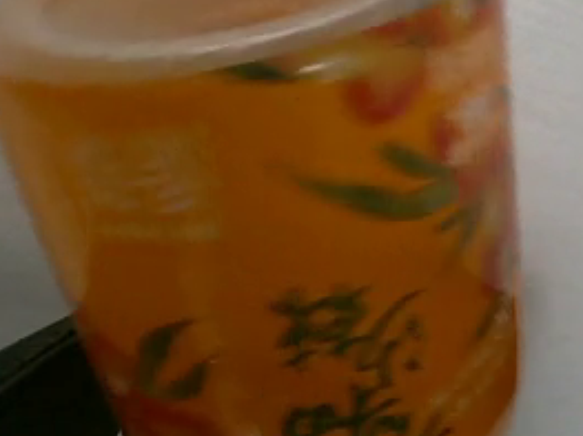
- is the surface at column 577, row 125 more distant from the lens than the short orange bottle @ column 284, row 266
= yes
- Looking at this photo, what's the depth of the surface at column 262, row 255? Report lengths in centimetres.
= 9.3
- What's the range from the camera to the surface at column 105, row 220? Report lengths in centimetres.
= 9.6
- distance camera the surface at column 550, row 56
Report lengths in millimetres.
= 158
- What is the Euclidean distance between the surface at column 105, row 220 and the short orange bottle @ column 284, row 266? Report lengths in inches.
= 0.8
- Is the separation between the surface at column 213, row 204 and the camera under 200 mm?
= yes
